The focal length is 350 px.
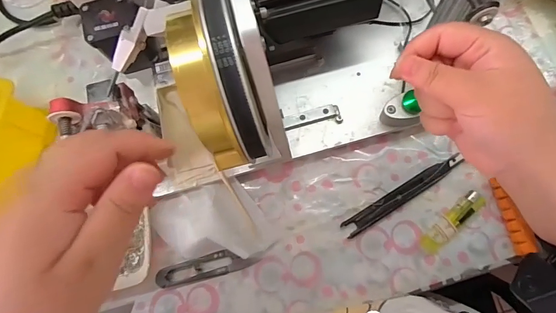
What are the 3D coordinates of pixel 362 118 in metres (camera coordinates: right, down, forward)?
(0.090, -0.040, 0.366)

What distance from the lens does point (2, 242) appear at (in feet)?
0.506

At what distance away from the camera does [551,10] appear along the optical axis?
38.7 centimetres

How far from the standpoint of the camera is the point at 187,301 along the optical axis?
35.9cm

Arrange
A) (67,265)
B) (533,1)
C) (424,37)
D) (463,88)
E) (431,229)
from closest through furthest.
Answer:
(67,265)
(463,88)
(424,37)
(431,229)
(533,1)

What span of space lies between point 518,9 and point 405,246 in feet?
1.032

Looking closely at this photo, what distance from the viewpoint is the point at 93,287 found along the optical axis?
0.560 ft

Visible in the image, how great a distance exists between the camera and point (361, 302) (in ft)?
1.121

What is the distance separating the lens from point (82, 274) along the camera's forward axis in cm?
16.2

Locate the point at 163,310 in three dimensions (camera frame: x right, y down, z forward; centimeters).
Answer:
(-11.1, 15.1, 35.9)

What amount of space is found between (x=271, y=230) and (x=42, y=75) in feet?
1.099

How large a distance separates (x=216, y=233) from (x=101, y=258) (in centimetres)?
17.8

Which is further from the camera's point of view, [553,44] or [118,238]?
[553,44]

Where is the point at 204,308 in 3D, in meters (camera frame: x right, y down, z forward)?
(-0.071, 0.149, 0.355)

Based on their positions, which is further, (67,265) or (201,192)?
(201,192)

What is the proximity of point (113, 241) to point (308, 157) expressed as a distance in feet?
0.758

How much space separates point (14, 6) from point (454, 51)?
0.519 meters

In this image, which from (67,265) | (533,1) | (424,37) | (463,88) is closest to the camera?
(67,265)

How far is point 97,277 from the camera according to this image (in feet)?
0.560

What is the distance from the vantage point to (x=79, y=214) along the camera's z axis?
0.172 meters

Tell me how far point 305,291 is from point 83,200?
240 mm

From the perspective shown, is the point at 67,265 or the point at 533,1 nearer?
the point at 67,265

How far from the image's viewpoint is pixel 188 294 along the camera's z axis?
1.185 ft
